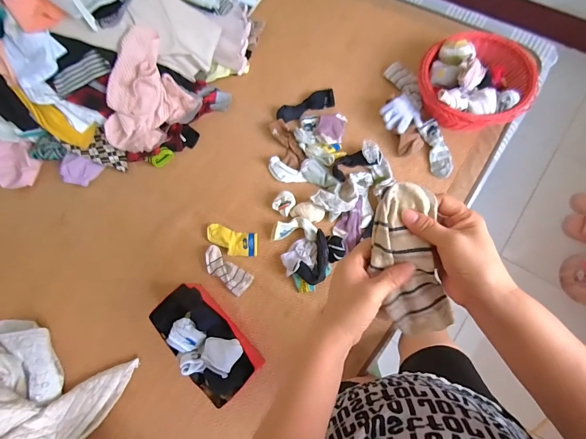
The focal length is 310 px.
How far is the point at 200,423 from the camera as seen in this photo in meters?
0.775

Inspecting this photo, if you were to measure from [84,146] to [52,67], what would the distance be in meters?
0.224

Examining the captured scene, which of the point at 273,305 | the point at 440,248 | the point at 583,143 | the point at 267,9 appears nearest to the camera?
the point at 440,248

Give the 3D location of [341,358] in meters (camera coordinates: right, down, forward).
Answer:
(0.051, 0.149, 0.332)

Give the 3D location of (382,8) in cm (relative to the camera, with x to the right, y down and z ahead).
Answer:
(28.5, -66.9, 98.6)

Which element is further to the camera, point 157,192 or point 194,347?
point 157,192

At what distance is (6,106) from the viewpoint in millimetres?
922

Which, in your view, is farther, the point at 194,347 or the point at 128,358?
the point at 128,358

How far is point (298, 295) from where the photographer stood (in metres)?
0.825

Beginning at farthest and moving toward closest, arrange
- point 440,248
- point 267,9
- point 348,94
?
point 267,9 > point 348,94 > point 440,248

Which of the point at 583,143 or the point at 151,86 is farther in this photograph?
the point at 583,143

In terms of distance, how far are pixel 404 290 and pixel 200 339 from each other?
56.9cm

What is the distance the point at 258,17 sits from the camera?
101.6 centimetres

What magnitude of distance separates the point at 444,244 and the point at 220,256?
26.15 inches

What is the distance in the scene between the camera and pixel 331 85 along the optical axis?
95.0 cm

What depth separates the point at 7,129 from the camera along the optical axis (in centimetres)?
99.6

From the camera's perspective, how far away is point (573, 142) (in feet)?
4.139

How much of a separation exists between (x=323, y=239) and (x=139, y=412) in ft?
2.135

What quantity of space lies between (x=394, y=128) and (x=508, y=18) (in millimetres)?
1071

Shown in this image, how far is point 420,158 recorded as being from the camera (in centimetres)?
86.0

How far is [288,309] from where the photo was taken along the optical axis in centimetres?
82.4

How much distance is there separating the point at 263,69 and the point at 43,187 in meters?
0.789

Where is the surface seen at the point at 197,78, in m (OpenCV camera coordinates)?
(-0.300, -0.444, 0.975)
